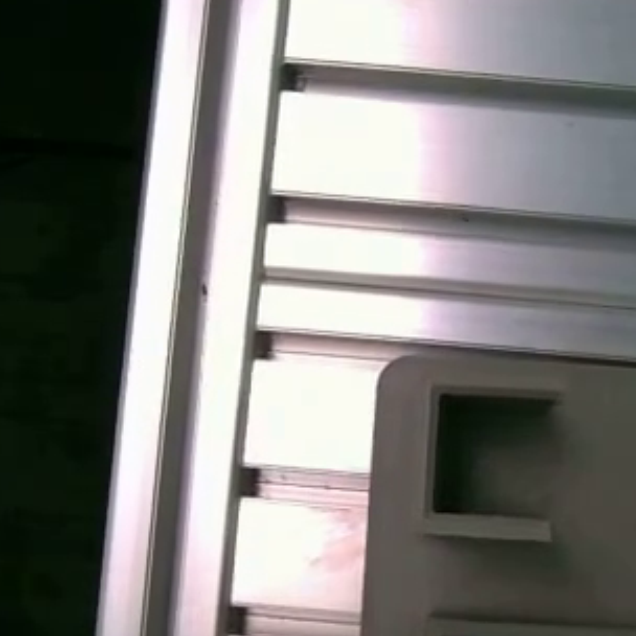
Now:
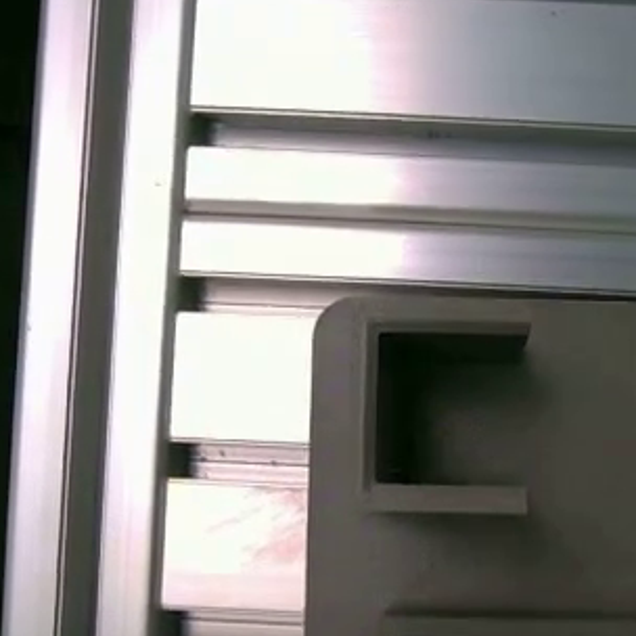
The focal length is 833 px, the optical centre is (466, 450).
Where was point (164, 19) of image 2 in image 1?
[251, 119]
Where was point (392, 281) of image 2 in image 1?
[438, 342]
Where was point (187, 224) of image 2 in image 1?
[264, 287]
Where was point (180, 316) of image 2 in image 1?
[256, 364]
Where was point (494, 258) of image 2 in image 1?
[529, 326]
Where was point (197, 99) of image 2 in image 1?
[277, 184]
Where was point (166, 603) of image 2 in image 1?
[235, 601]
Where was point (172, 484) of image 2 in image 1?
[243, 502]
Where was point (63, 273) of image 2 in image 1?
[161, 324]
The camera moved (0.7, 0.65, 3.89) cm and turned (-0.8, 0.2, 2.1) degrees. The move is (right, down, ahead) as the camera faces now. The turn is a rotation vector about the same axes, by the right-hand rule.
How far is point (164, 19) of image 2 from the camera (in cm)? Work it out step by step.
Same point in image 1: (251, 119)
Lens distortion: small
Without the rotation = (251, 119) rotated by (0.8, -0.2, -2.1) degrees = (234, 113)
Shift in y = 113 − 19 = 94 px
Pixels from centre = 113 − 450 = -337 px
Depth = (focal length × move down − pixels from centre × move ahead) ÷ shift = (833 × 0.65 − (-337) × 3.89) ÷ 94 = (541.45 − (-1310.93)) ÷ 94 = 1852.38 ÷ 94 = 19.7 cm
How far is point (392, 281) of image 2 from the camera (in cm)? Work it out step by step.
Same point in image 1: (438, 342)
Lens distortion: small
Without the rotation = (438, 342) rotated by (0.8, -0.2, -2.1) degrees = (431, 331)
Shift in y = 331 − 281 = 50 px
Pixels from centre = 331 − 450 = -119 px
Depth = (focal length × move down − pixels from centre × move ahead) ÷ shift = (833 × 0.65 − (-119) × 3.89) ÷ 50 = (541.45 − (-462.91)) ÷ 50 = 1004.36 ÷ 50 = 20.1 cm
